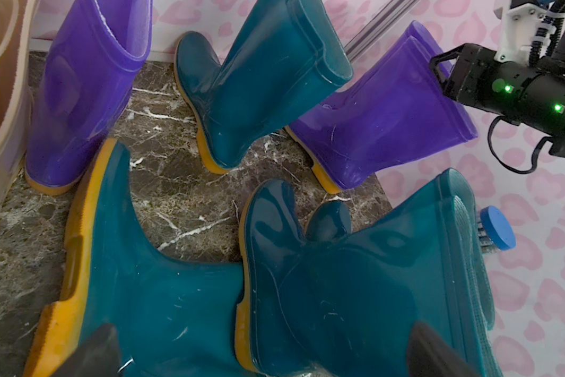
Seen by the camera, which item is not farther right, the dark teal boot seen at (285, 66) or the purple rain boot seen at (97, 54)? The purple rain boot.
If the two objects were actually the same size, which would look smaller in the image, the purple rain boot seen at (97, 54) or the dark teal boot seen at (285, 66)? The dark teal boot.
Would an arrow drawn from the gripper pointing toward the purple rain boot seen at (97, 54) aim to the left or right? Left.
